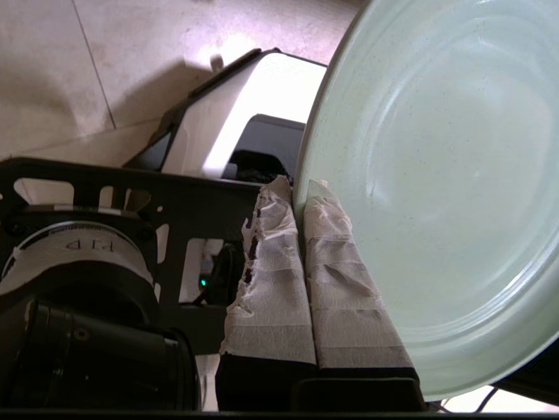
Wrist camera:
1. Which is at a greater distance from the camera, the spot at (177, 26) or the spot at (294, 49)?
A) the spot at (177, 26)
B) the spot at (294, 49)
B) the spot at (294, 49)
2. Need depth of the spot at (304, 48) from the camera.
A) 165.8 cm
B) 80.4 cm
B) 80.4 cm
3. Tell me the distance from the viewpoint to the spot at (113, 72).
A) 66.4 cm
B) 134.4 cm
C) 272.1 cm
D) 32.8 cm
A) 66.4 cm
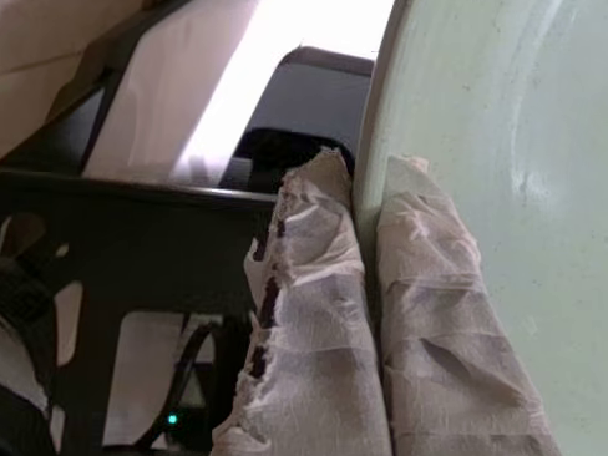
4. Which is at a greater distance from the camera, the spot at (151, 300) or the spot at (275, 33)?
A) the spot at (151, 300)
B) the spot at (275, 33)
B) the spot at (275, 33)
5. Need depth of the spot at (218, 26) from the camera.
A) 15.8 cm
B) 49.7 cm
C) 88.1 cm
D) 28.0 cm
B) 49.7 cm
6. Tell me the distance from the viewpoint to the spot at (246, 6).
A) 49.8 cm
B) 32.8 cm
A) 49.8 cm
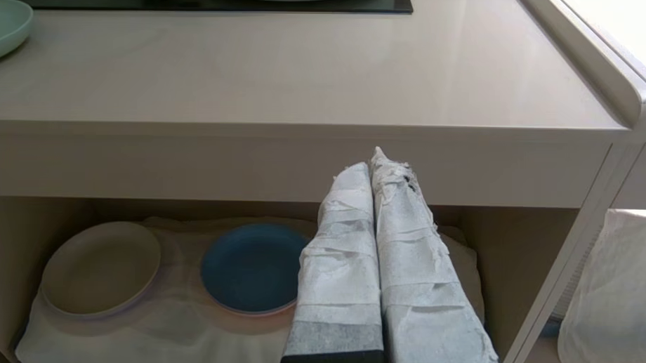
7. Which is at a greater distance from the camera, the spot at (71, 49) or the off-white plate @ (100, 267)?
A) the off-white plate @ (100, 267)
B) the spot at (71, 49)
A) the off-white plate @ (100, 267)
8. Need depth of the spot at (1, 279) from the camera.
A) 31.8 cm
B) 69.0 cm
B) 69.0 cm
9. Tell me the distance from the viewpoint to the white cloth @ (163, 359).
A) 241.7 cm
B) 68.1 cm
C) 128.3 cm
B) 68.1 cm
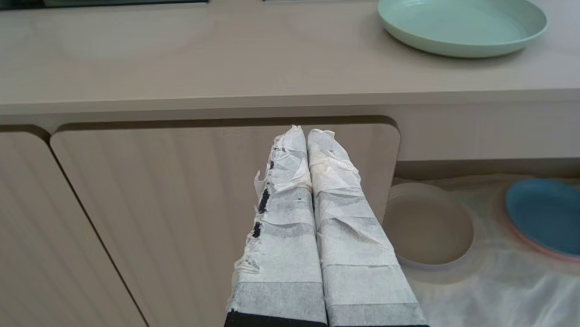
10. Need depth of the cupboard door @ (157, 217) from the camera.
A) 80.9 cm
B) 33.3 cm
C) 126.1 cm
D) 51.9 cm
D) 51.9 cm
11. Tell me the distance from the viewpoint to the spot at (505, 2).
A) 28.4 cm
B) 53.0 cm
B) 53.0 cm
